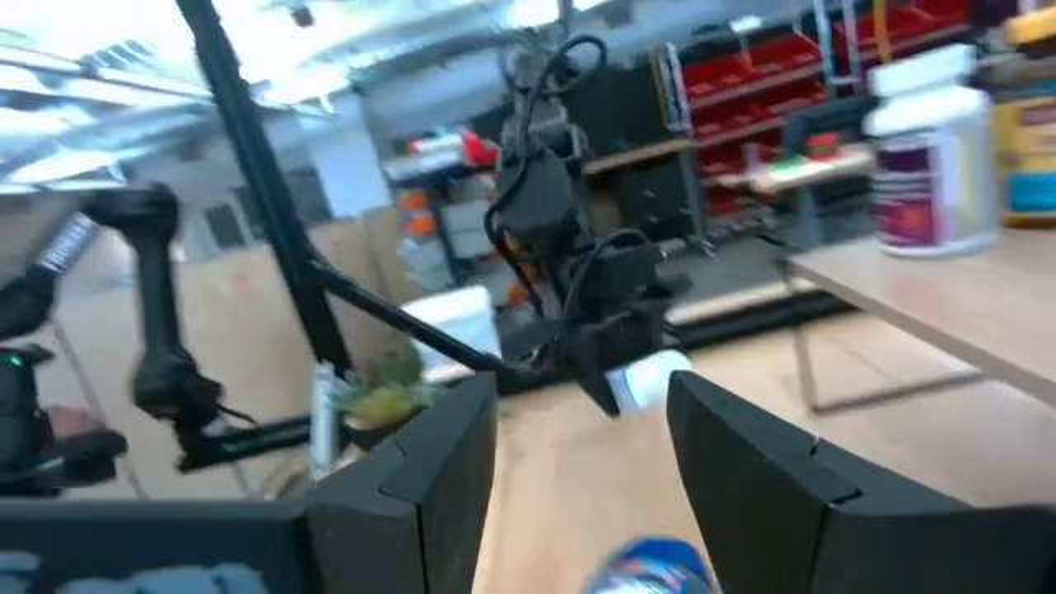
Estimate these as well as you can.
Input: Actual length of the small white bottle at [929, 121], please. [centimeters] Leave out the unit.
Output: 13.3
